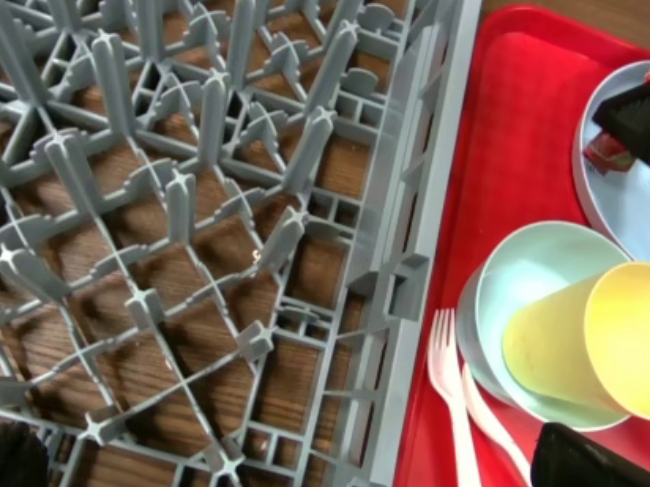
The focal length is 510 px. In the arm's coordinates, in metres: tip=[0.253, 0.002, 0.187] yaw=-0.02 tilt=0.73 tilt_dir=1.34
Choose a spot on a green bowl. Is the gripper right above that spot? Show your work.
Green bowl: pixel (526, 284)
Spot straight below the gripper: (220, 419)
Offset right in the picture ~ 0.195 m
Offset up in the picture ~ 0.086 m
Picture right, in the arm's axes = (cos(yaw), sin(yaw)) = (cos(-0.02), sin(-0.02)) = (1.000, -0.020)
Picture up, in the arm's axes = (-sin(yaw), cos(yaw)) = (0.020, 1.000)
Move = offset right * picture right + offset up * picture up = 0.195 * (1.000, -0.020) + 0.086 * (0.020, 1.000) = (0.197, 0.082) m
Goal = tip + move = (0.253, 0.002) + (0.197, 0.082) = (0.450, 0.084) m
Distance to move = sqrt(0.197**2 + 0.082**2) = 0.213 m
Lined up (within 0.02 m)? 0.213 >= 0.02, so no
